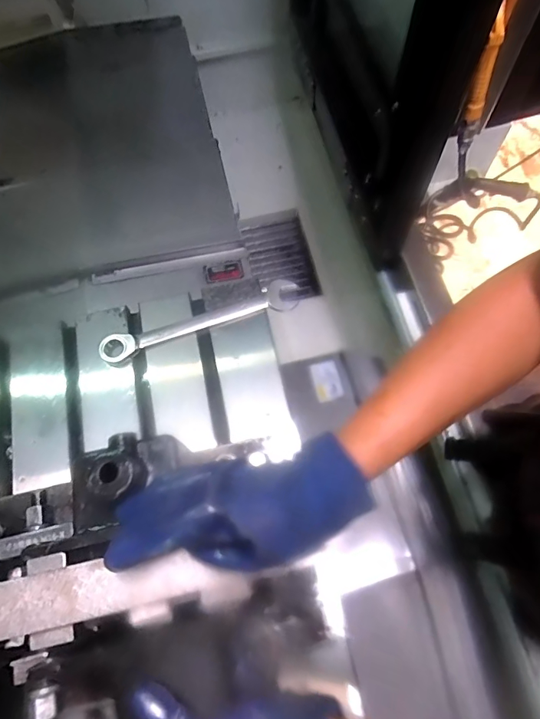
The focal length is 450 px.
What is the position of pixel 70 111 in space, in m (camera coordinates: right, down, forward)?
(-0.549, -0.682, 1.233)

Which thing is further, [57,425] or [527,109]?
[527,109]

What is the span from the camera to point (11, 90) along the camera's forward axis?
3.735 ft

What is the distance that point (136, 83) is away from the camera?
4.027 ft

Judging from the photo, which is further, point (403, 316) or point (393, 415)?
point (403, 316)

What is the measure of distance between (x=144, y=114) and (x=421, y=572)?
52.12 inches

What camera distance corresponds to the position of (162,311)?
70.0cm

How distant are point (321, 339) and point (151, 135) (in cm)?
76.6

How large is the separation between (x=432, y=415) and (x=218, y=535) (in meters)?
0.173

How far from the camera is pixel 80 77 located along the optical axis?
1208 millimetres

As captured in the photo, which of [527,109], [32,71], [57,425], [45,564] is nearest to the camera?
[45,564]

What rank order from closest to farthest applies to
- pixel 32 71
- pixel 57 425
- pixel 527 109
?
1. pixel 57 425
2. pixel 527 109
3. pixel 32 71

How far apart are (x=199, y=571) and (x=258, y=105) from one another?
1556 millimetres

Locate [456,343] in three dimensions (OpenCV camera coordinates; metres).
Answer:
(0.134, -0.011, 0.322)

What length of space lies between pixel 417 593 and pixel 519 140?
2.103m

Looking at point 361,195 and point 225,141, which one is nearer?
point 361,195

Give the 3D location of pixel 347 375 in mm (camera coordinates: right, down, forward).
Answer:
(178, 36, 1026)

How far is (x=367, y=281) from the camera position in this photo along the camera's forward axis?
1.588m

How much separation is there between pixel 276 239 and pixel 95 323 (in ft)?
3.961

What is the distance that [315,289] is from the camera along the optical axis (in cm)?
169.5

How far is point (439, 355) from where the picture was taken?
32.5 cm

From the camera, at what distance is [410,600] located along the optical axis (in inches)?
30.40

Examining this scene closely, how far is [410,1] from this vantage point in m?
0.811
